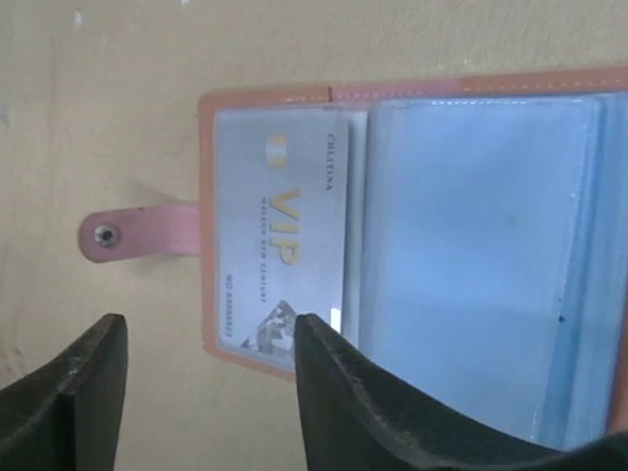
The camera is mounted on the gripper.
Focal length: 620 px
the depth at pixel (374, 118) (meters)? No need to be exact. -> 0.20 meters
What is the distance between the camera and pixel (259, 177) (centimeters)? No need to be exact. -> 23 centimeters
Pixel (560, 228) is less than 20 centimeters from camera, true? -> Yes
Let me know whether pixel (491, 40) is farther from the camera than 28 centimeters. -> No
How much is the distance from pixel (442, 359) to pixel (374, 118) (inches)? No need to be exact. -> 3 inches
